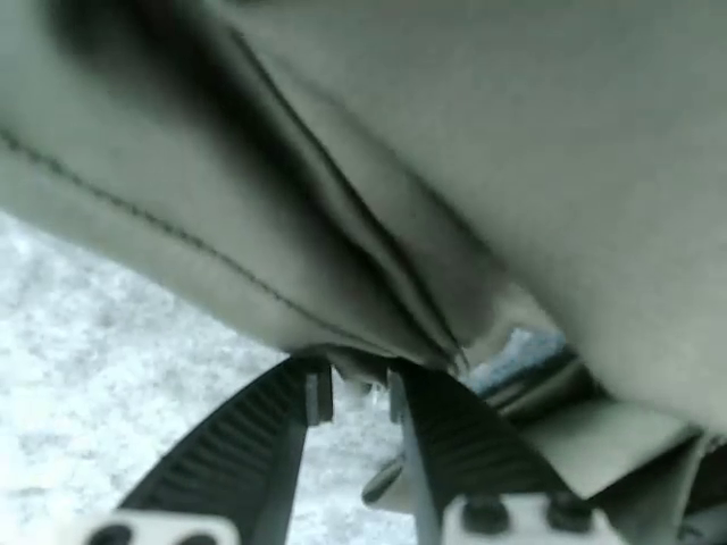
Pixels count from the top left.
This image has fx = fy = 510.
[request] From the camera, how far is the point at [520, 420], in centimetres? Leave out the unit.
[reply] 14
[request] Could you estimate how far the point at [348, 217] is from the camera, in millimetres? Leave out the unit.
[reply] 109
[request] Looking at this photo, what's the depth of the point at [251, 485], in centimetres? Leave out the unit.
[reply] 9
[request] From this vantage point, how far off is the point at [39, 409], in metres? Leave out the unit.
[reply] 0.14
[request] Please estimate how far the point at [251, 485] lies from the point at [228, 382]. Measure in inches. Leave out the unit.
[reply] 2
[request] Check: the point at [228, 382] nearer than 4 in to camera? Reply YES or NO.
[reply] NO
